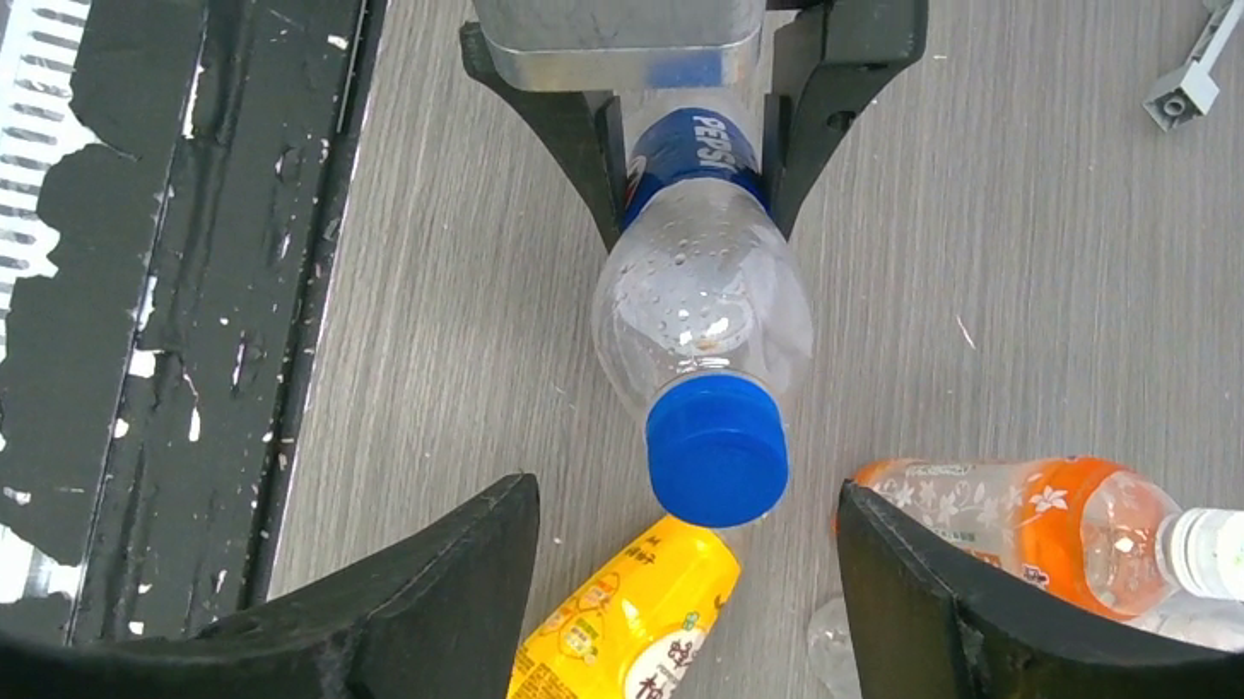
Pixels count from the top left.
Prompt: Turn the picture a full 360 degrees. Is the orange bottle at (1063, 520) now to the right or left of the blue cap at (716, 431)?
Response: right

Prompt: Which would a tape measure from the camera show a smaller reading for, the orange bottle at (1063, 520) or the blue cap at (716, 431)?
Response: the blue cap

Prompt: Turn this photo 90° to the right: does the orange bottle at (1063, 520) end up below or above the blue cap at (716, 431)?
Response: below

